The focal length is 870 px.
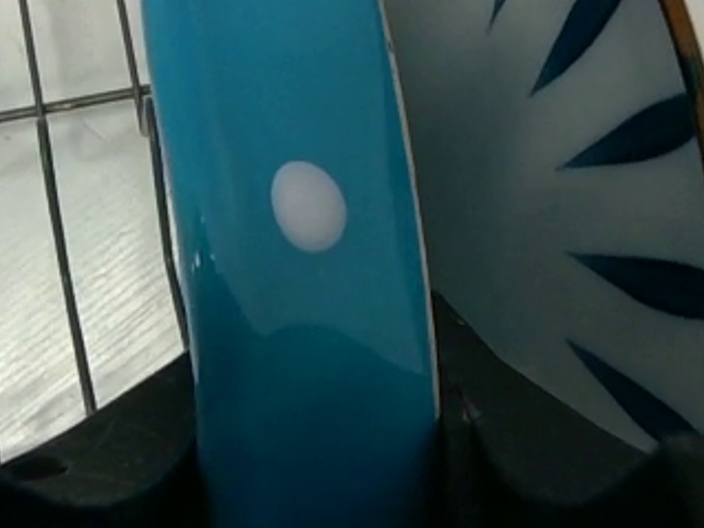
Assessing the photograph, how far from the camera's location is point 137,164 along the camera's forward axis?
0.294m

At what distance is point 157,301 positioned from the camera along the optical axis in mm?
294

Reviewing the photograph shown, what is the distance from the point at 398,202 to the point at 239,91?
0.020 m

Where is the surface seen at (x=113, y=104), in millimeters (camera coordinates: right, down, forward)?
(-82, -54, 293)

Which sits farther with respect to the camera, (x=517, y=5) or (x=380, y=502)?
(x=517, y=5)

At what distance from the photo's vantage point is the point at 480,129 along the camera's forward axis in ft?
0.548

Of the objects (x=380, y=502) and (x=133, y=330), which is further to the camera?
(x=133, y=330)

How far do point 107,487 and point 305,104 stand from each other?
39 millimetres

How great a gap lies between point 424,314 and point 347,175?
1.7 centimetres

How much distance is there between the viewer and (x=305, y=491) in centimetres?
8.5

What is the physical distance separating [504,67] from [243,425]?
0.097m

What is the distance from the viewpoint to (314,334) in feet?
0.274

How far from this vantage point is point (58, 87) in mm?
292

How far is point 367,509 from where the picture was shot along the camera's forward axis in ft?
0.290

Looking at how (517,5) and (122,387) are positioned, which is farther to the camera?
(122,387)

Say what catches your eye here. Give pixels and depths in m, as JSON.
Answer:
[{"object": "white striped plate", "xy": [570, 100], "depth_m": 0.141}, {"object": "teal dotted plate", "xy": [283, 188], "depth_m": 0.083}]

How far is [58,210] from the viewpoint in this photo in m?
0.291

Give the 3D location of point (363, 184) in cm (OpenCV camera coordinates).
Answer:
(0.1, -0.8, 8.7)
